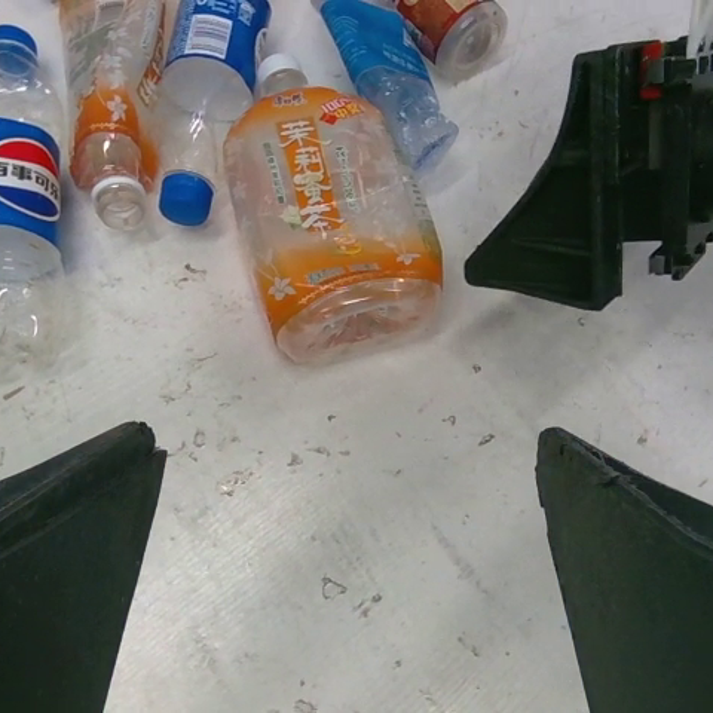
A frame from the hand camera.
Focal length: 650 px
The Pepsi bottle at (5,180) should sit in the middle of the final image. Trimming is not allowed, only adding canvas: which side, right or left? left
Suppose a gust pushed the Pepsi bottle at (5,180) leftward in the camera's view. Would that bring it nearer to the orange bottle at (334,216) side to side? no
